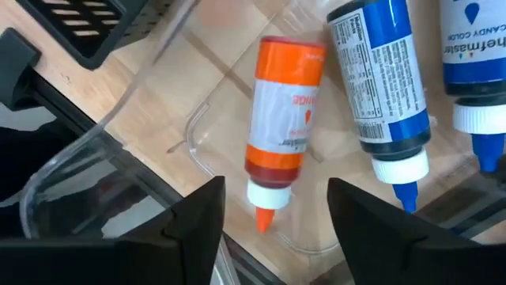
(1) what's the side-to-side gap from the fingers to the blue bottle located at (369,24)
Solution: It comes to 4.1 cm to the right.
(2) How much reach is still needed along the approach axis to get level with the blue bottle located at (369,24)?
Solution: That'd be 2.8 cm.
